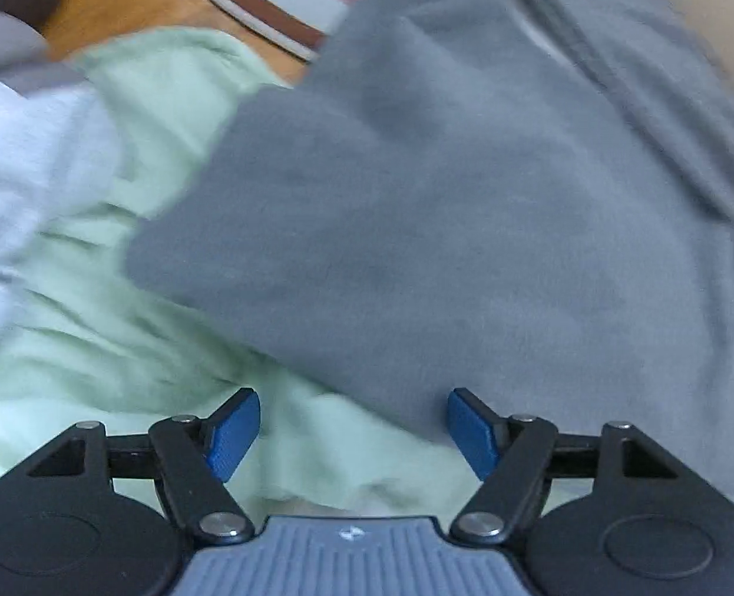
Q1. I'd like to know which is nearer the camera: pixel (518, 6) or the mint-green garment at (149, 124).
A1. The mint-green garment at (149, 124).

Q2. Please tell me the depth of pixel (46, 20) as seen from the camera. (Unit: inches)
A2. 7.5 inches.

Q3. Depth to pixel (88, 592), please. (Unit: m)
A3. 0.040 meters.

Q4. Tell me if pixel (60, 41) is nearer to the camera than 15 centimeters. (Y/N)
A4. N.

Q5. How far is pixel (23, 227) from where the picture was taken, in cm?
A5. 15.8 centimeters.

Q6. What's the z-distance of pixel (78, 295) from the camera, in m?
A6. 0.177 meters.

